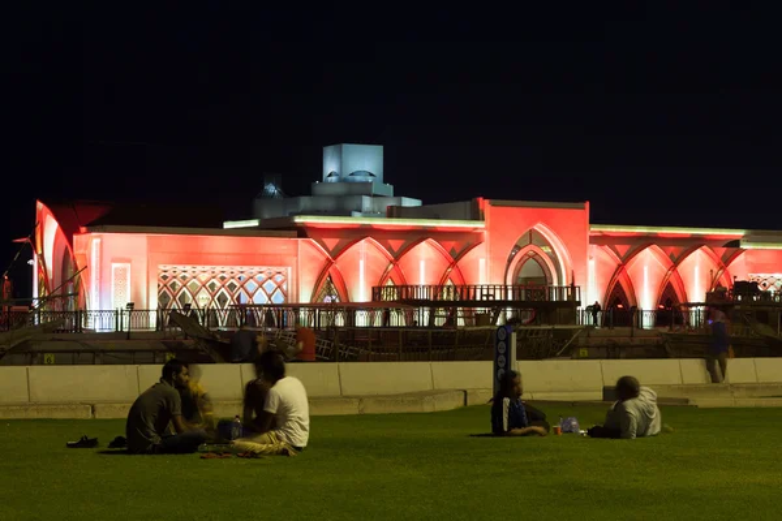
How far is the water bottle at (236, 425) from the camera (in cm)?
1546.9
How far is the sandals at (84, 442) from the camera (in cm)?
1583.6
